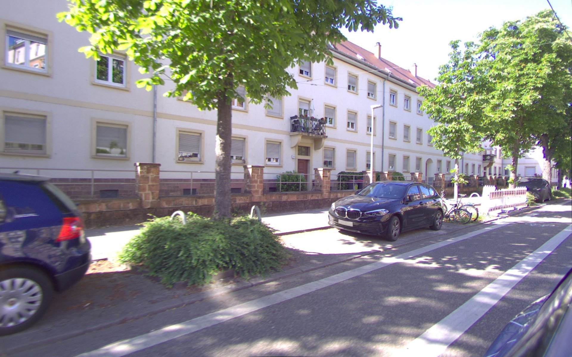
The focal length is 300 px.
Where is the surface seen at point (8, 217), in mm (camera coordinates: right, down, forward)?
(-2599, 391, 2812)

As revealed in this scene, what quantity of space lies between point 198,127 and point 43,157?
6.49 meters

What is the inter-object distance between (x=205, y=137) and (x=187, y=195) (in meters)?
7.34

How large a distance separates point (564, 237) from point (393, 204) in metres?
4.57

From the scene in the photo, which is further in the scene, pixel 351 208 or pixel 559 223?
pixel 559 223

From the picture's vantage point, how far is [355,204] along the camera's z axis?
24.4ft

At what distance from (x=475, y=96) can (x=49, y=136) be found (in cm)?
1587

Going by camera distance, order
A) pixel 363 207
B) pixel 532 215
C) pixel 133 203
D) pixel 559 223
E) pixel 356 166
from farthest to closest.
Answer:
pixel 356 166 > pixel 532 215 > pixel 559 223 > pixel 133 203 > pixel 363 207

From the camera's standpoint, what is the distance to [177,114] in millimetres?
14607

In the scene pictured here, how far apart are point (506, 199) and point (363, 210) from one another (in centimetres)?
1199

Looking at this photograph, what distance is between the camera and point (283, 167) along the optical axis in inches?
751

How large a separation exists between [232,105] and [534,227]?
10.2m

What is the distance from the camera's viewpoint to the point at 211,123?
622 inches

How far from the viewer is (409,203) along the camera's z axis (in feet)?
25.1

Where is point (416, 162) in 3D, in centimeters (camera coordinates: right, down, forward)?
(1396, -129, 3072)

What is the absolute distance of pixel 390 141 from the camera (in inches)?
1078

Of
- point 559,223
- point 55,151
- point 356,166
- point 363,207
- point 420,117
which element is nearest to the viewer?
point 363,207

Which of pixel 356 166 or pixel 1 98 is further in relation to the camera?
pixel 356 166

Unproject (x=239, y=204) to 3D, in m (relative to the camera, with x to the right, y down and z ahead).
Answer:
(-1.41, 0.95, 9.92)

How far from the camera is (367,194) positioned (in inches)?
334

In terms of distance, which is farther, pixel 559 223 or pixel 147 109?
pixel 147 109

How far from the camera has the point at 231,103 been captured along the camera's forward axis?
528 cm

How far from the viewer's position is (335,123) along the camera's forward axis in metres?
22.4
